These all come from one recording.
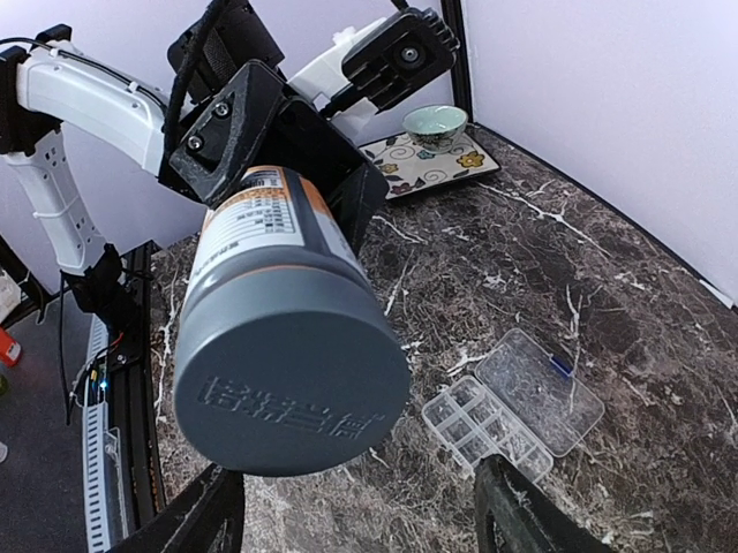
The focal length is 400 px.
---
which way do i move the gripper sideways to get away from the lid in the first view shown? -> left
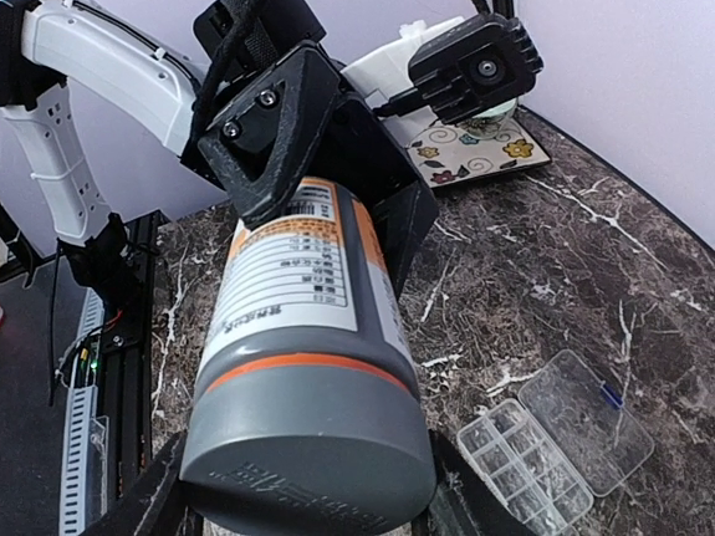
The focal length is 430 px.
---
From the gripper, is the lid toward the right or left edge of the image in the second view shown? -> right
